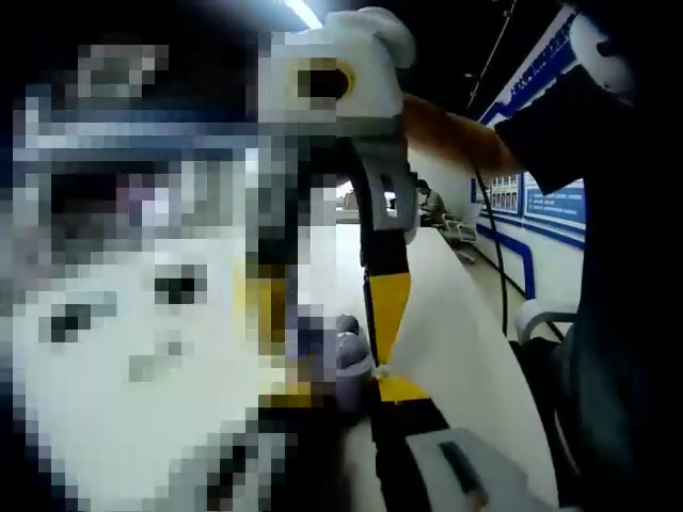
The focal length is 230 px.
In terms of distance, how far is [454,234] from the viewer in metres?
3.109

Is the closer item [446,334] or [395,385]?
[395,385]

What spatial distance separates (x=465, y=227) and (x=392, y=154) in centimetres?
352.4

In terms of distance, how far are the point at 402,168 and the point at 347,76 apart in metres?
0.058

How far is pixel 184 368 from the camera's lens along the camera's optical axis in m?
0.114

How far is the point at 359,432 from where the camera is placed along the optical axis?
86 mm

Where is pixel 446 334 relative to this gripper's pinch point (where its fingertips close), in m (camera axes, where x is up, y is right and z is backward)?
(-0.003, 0.081, -0.037)

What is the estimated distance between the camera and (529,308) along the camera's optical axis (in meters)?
0.354

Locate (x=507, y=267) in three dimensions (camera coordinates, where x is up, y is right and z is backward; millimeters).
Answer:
(0, 1885, -2188)

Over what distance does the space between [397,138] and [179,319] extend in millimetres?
239

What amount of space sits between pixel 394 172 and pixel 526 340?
0.452 m

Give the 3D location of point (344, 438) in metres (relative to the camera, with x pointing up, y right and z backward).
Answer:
(-0.080, -0.002, -0.083)

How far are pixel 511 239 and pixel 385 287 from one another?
272.6 centimetres

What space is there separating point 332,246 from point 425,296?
0.273m

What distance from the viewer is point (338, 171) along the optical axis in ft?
0.411

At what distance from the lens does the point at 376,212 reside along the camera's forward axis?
11.1 cm

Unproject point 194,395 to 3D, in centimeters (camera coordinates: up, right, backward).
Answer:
(-7.6, -9.1, -9.5)

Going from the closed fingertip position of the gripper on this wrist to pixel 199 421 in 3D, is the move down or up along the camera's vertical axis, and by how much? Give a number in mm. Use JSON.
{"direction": "down", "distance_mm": 31}

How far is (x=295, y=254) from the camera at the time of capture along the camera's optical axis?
11.4cm

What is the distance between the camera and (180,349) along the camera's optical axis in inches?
5.21

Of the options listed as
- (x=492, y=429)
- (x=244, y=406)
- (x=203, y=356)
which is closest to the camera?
(x=492, y=429)

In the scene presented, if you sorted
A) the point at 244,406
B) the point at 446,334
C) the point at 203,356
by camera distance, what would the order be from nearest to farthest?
the point at 244,406 < the point at 203,356 < the point at 446,334

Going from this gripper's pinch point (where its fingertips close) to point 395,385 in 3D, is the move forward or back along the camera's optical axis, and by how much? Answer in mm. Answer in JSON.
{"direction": "back", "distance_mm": 30}

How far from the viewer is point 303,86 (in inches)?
2.73

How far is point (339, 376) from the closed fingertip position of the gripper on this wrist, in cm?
2.5

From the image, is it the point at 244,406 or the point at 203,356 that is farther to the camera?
the point at 203,356
